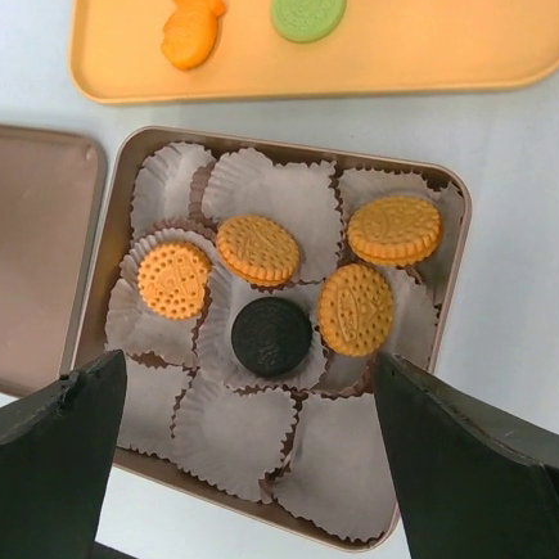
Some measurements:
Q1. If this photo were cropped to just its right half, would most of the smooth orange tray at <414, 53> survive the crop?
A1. Yes.

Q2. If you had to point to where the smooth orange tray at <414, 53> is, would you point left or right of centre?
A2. Right.

